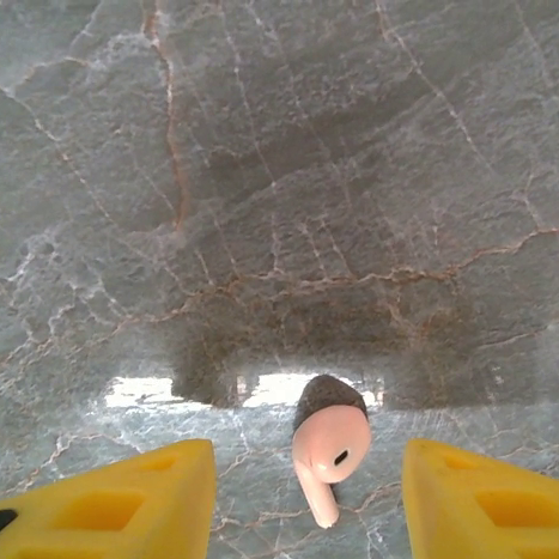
How far forward, along the gripper's axis, is the pale pink earbud near column 330, row 442 from the tips of the jaws?
~7 mm
how much left or right till im lined up with the pale pink earbud near column 330, row 442
right: 5 mm
